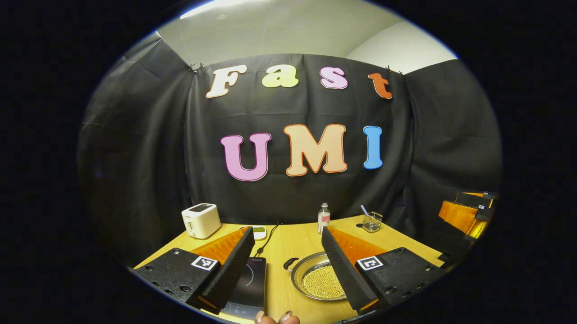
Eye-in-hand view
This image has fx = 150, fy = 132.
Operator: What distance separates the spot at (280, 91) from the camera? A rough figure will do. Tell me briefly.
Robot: About 75 centimeters from the camera.
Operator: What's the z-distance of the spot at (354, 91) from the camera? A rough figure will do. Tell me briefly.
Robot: Its depth is about 74 centimeters.
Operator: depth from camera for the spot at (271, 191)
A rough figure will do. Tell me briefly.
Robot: Approximately 78 centimeters.
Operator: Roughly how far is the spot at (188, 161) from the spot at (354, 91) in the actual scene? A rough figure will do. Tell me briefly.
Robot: Straight line: 120 centimeters.
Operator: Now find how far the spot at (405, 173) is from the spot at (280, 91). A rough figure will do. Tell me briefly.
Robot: Estimated: 101 centimeters.
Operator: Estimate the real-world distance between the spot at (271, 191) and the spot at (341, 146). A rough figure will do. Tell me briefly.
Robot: About 47 centimeters apart.
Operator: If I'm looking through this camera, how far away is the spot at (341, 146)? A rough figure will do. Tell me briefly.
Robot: Approximately 75 centimeters.
